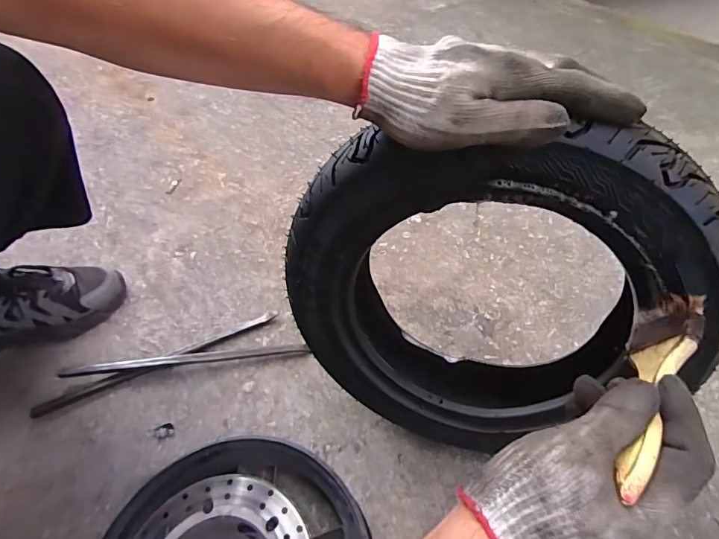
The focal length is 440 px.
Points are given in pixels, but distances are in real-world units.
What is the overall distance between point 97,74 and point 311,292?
1204 millimetres

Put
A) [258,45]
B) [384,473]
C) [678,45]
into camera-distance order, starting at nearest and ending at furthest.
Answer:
[258,45] < [384,473] < [678,45]

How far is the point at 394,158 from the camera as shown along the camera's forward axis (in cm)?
31.6

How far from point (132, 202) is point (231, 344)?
1.362 ft

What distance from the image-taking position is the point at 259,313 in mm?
675

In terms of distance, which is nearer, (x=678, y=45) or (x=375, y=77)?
(x=375, y=77)

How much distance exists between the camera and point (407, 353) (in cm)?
50.7

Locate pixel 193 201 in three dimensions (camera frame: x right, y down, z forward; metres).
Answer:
(-0.317, -0.131, 0.862)

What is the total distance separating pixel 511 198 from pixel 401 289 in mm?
372

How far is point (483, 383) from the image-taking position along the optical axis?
493mm

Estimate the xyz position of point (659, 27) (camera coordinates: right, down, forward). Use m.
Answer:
(0.857, -0.693, 1.200)

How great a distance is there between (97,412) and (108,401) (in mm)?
17

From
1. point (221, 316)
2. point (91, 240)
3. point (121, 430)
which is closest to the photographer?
point (121, 430)

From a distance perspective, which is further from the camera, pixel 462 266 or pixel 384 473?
pixel 462 266

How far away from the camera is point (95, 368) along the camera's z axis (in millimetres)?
625

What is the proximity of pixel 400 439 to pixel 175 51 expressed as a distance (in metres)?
0.465

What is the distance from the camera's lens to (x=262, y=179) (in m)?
0.880

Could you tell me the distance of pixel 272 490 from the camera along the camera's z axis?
0.425 metres

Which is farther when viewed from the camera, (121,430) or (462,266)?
(462,266)

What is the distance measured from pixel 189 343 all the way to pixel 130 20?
0.488 m

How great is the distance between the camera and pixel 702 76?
100.1 centimetres

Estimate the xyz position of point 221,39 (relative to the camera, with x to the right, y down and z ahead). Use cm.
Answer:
(-8.0, -13.4, 26.1)

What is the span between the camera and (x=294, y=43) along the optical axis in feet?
0.854
